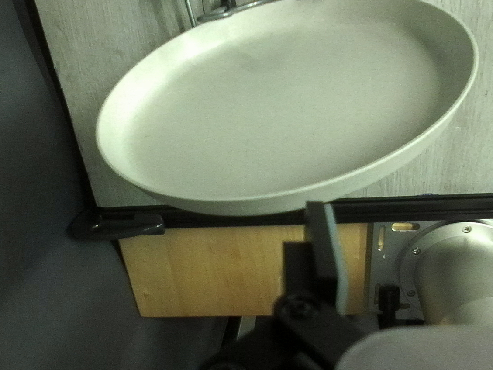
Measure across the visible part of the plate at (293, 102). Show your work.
Physical size ≈ 23.8 cm
Edge pixels: (104, 159), (477, 48)
Size in pixels = √((477 - 104)² + (159 - 48)²) = 389 px
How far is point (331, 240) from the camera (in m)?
0.123
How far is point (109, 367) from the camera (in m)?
0.545
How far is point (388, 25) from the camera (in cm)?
36.4
